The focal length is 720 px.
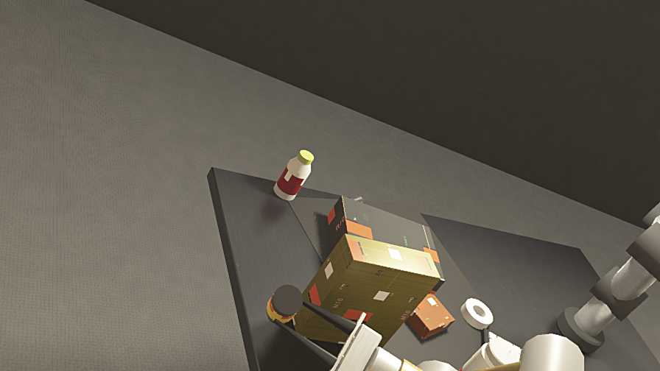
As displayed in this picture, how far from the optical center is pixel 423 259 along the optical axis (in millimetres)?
1173

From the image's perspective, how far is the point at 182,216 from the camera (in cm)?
264.0

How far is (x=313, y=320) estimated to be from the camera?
1.154 meters

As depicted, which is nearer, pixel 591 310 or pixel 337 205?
pixel 337 205

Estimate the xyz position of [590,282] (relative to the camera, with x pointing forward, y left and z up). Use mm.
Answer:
(1846, -672, -250)

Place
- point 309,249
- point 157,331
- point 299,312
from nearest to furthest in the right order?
point 299,312
point 309,249
point 157,331

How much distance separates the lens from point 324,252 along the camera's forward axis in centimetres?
138.3

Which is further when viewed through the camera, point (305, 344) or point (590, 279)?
point (590, 279)

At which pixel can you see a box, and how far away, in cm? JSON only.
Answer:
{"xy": [366, 288], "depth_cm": 112.9}

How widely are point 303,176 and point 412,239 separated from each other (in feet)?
0.845

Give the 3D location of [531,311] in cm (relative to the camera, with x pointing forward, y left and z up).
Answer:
(159.7, -45.0, -28.2)

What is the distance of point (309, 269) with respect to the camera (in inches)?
52.20

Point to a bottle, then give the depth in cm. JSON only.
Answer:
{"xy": [284, 303], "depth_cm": 103.3}

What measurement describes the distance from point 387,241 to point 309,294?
0.942ft

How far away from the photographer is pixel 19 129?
100.91 inches

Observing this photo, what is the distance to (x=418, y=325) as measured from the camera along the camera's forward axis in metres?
1.332

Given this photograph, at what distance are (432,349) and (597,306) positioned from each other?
0.449m

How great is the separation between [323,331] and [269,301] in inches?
6.39

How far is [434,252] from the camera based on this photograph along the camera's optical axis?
1.458 m
